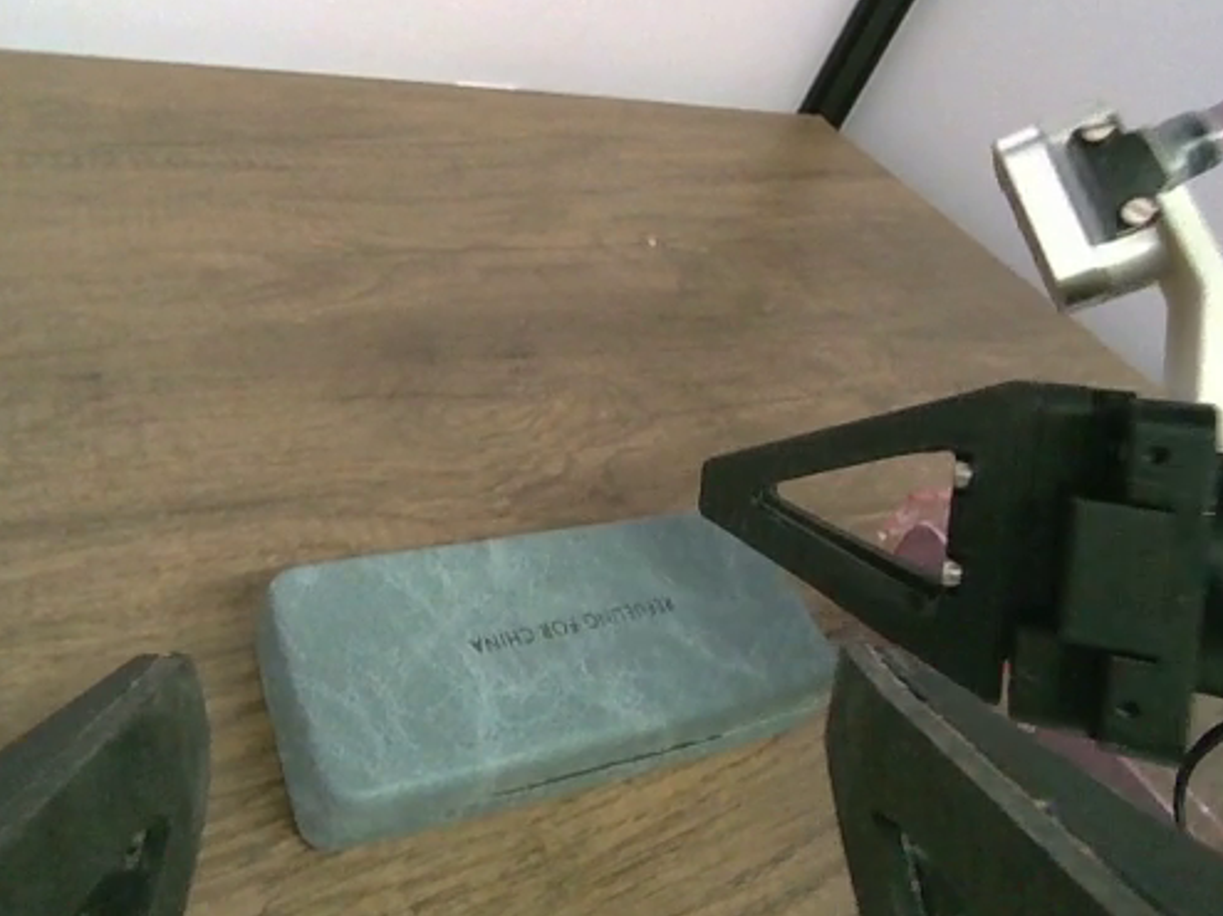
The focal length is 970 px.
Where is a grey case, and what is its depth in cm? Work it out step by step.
Location: (449, 682)
Edge pixels: (516, 538), (576, 788)
Span in the image = √((576 − 516)² + (788 − 538)²) = 257 px
Physical span ≈ 6.8 cm
Distance = focal length × physical span ÷ span in the image = 970 × 6.8 ÷ 257 = 25.7 cm
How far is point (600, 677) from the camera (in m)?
0.25
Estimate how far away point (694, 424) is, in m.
0.41
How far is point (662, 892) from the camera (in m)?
0.25
